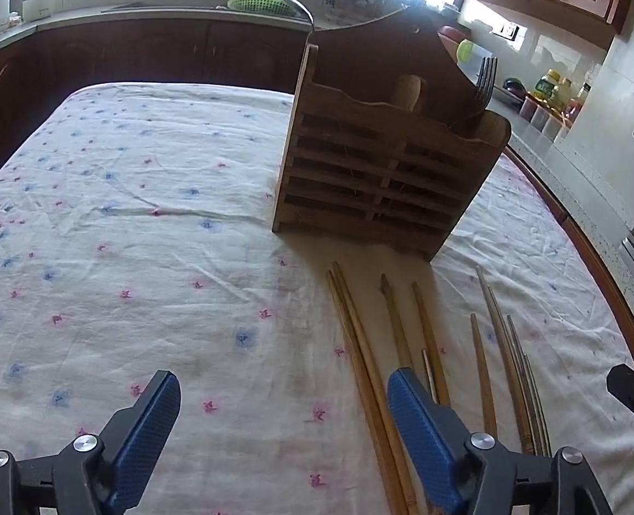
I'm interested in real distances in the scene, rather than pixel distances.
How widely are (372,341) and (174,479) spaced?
142mm

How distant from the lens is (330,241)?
263 mm

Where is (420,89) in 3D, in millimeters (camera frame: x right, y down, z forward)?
(65, -103, 183)

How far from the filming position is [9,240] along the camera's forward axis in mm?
174

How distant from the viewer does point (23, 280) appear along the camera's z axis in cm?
15.9

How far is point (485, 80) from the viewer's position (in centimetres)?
21.5

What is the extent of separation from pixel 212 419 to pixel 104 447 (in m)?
0.10

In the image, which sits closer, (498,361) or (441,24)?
(498,361)

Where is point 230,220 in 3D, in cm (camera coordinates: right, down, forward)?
(-6.5, -2.9, 25.0)

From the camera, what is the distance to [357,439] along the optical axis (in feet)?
0.53

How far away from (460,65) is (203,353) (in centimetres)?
139.8

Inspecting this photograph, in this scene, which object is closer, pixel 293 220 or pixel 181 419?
pixel 181 419

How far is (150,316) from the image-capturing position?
0.18m

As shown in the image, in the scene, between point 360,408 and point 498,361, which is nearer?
point 360,408

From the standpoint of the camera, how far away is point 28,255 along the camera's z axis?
173mm

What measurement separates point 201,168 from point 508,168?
0.55 meters

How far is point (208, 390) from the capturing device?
157 millimetres

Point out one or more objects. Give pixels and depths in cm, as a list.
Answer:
- fork (486, 80): 21.4 cm
- flowered tablecloth (116, 250): 19.9 cm
- slatted wooden utensil holder (390, 168): 22.1 cm
